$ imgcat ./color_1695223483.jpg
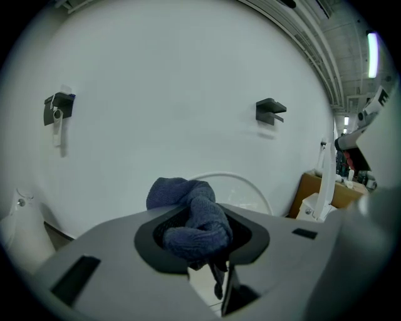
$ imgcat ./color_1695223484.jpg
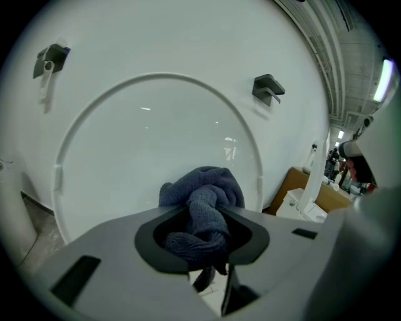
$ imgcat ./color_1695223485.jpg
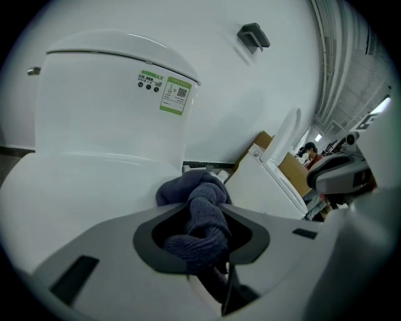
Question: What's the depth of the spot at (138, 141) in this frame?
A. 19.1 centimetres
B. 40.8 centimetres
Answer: A.

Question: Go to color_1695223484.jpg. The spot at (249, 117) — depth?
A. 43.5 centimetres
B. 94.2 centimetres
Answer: A.

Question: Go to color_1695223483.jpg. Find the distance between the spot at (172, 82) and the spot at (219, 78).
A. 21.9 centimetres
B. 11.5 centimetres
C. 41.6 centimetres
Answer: A.

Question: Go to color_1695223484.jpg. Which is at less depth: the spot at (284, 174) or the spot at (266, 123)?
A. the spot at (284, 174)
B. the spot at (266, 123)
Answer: B.

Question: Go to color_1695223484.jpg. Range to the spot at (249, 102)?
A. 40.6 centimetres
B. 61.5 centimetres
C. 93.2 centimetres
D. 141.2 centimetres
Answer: A.

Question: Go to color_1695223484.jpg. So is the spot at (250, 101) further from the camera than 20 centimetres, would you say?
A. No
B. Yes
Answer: B.

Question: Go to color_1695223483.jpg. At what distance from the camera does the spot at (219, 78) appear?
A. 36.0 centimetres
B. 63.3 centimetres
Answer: A.

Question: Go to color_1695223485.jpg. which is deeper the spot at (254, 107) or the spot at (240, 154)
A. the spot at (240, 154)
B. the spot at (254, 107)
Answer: A.

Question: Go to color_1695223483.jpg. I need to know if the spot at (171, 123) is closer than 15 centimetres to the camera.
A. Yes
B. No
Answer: B.

